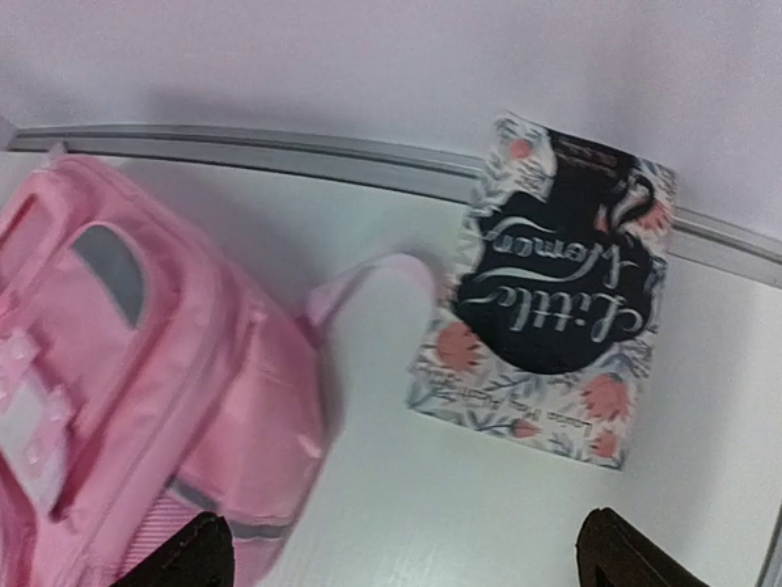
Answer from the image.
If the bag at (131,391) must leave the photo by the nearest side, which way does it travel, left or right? Left
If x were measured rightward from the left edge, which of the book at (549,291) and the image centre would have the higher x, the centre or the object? The object
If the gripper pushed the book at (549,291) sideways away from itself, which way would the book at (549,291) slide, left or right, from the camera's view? Right
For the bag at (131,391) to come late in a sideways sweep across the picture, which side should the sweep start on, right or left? Right
